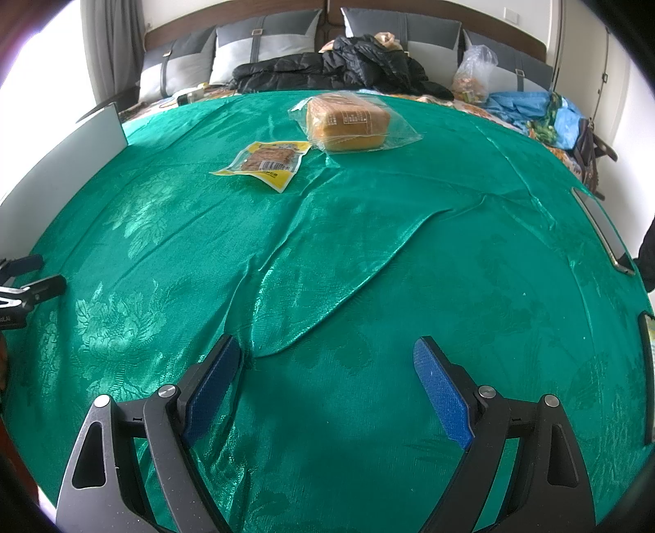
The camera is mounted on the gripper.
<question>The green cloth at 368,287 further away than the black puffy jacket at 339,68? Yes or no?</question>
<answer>no</answer>
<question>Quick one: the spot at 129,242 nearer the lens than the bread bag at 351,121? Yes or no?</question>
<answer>yes</answer>
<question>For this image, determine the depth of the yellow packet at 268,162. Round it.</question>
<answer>21 centimetres</answer>
